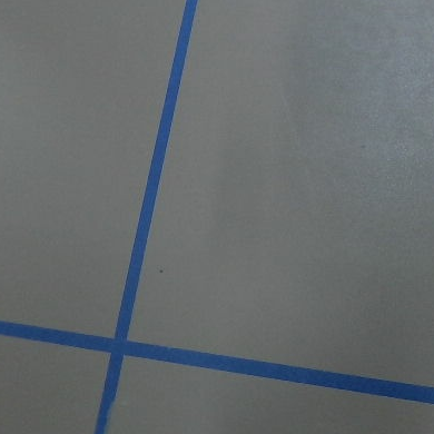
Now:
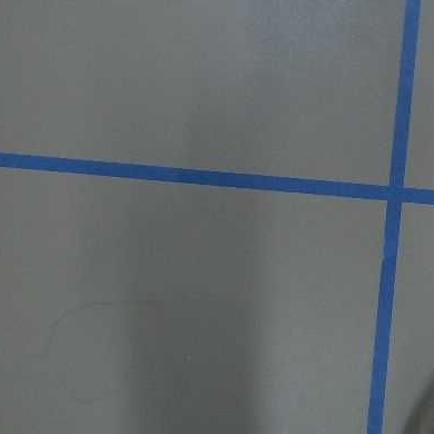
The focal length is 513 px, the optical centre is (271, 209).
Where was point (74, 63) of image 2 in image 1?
[366, 274]
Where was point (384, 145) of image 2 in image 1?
out of view
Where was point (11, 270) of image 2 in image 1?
out of view
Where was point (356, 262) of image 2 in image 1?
out of view
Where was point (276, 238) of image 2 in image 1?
out of view
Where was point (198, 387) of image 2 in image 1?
out of view
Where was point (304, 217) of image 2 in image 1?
out of view
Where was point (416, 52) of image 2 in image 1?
out of view
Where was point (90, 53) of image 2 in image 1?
[383, 265]
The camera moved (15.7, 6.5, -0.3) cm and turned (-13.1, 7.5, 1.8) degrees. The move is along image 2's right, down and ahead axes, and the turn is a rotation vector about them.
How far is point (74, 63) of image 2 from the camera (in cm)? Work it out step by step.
In image 1: (366, 274)
Lens distortion: small
With the camera's turn undone = (366, 274) rotated by (13.1, -7.5, -1.8) degrees = (298, 154)
Disparity in x = 298 − 74 = 224 px
Pixels from centre = 298 − 271 = 27 px
Depth = (focal length × move right − pixels from centre × move ahead) / disparity = (513 × 15.7 − 27 × (-0.3)) / 224 = (8054.1 − (-8.1)) / 224 = 8062.2 / 224 = 36.0 cm
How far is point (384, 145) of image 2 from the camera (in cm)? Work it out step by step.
In image 1: out of view, so can't triangulate
Depth ≈ 35.3 cm
